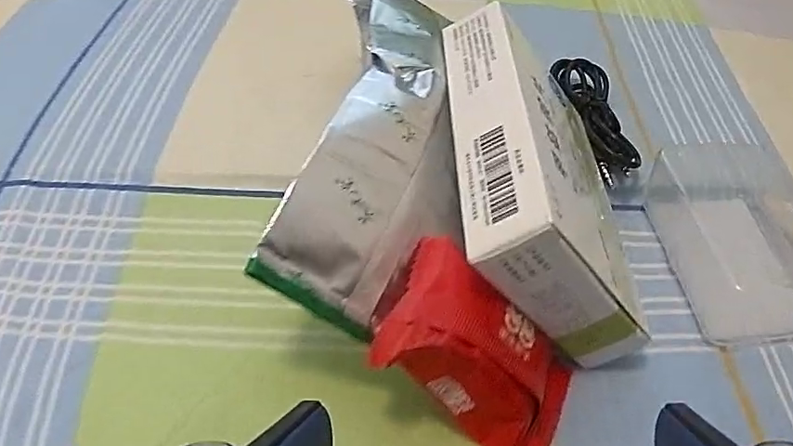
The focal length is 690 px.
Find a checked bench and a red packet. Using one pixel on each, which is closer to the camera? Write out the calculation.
Checked bench: at (46, 306), depth ≈ 20.6 cm
Red packet: at (474, 371), depth ≈ 18.6 cm
Depths: 18.6 < 20.6
Closer: red packet
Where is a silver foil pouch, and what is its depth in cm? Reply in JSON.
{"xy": [362, 185], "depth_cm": 20.3}
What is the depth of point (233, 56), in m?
0.325
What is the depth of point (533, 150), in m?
0.195
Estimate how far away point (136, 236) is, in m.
0.235
